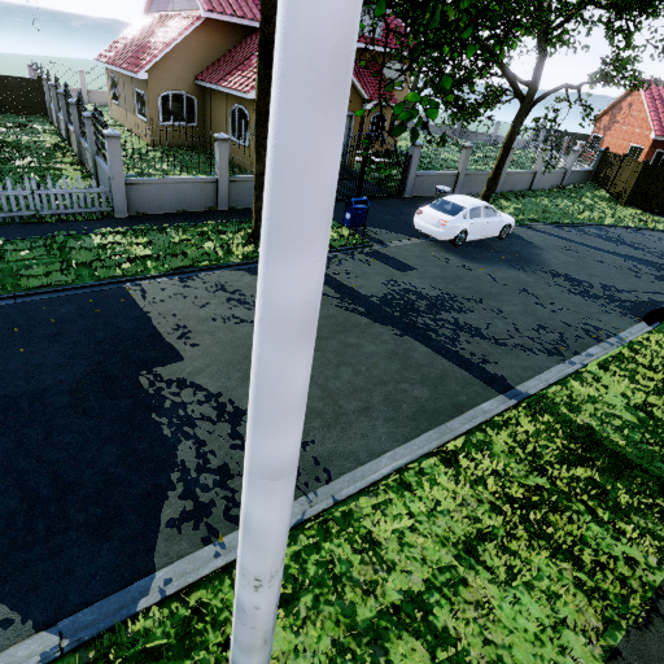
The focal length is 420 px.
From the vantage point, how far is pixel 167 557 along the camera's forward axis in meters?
4.68

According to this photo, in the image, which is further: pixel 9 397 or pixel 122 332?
pixel 122 332

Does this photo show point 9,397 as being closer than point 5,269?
Yes

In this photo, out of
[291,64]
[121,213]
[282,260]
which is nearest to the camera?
[291,64]

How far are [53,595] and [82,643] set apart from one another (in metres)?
0.60

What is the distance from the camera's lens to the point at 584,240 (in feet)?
58.7

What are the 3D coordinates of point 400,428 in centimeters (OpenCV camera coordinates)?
(109, 154, 688)

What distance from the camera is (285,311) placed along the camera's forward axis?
57.1 inches

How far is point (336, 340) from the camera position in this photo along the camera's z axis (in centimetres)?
871

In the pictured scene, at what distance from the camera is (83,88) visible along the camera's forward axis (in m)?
30.4

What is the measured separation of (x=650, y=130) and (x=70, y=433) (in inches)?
1457

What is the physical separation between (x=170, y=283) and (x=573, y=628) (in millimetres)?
9214

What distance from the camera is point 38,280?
28.9 ft

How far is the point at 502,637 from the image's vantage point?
4.47m

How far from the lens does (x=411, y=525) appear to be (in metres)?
5.43

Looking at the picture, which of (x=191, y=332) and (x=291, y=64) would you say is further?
(x=191, y=332)

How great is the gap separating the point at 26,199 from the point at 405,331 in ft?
40.2

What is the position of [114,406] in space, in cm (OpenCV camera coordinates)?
(-333, 112, 630)

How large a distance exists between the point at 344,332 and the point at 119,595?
5.92 m

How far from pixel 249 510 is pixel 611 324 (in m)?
12.1

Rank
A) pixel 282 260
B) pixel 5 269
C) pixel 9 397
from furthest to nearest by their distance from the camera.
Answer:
pixel 5 269, pixel 9 397, pixel 282 260

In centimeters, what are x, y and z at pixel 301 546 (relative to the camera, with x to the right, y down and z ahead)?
(-37, 249, 501)

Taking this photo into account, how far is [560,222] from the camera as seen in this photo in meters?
20.1
